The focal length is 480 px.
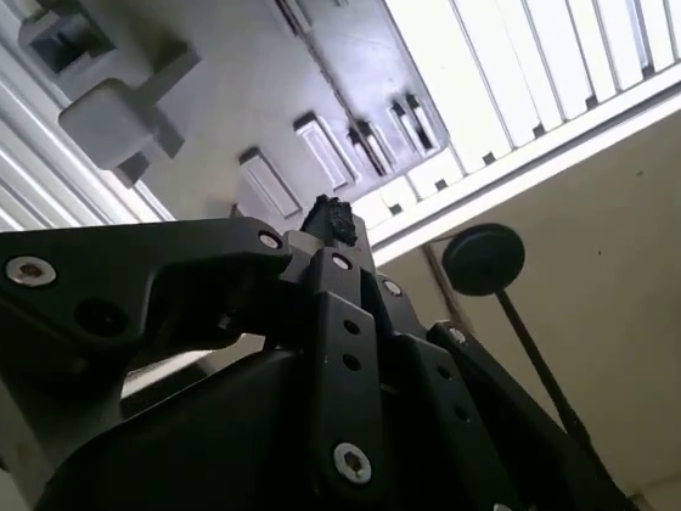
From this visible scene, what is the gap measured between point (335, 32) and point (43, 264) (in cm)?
27.6

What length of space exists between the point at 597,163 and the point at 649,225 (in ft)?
0.951

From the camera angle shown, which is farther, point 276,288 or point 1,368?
point 276,288

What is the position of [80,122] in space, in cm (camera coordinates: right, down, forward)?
(-10.4, -5.3, 18.7)

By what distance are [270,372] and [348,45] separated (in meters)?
0.275

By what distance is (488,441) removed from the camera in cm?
8.0

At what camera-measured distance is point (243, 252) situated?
9.9 centimetres

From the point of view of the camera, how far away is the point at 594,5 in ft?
1.021

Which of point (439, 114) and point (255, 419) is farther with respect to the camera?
point (439, 114)

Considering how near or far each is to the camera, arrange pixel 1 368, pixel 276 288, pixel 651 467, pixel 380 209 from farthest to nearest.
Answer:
pixel 651 467, pixel 380 209, pixel 276 288, pixel 1 368

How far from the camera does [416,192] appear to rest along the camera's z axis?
378 millimetres

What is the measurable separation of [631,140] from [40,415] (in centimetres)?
140.2

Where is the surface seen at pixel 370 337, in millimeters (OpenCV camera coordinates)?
(6, 16, 93)

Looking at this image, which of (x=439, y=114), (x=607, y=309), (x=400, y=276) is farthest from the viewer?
(x=607, y=309)

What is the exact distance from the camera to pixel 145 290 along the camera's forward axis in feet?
0.251

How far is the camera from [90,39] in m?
0.285

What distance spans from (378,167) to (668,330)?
5.409 ft

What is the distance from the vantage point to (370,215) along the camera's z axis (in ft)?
1.266

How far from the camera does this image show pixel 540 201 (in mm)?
1273

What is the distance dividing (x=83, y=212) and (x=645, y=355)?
1818 millimetres

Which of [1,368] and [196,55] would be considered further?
[196,55]

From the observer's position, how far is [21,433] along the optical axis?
0.200 ft

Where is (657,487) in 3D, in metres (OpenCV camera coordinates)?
(1.359, 0.994, 2.123)
